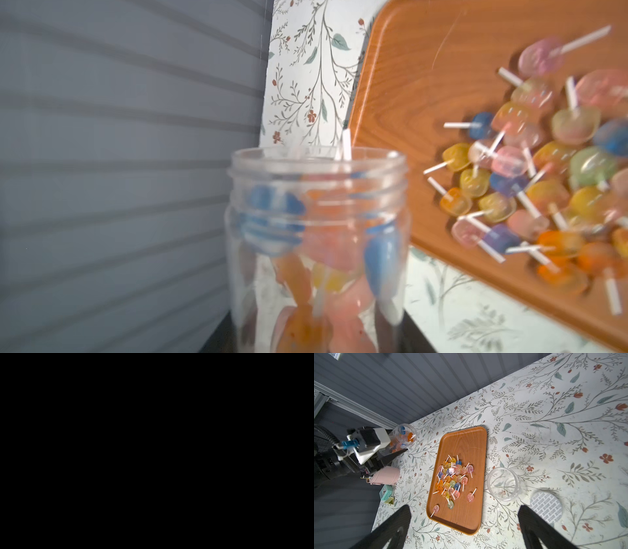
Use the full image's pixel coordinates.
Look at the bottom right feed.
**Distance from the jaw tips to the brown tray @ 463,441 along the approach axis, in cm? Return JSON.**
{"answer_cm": 32.1}

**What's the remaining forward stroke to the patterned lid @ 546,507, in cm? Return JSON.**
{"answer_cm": 9.0}

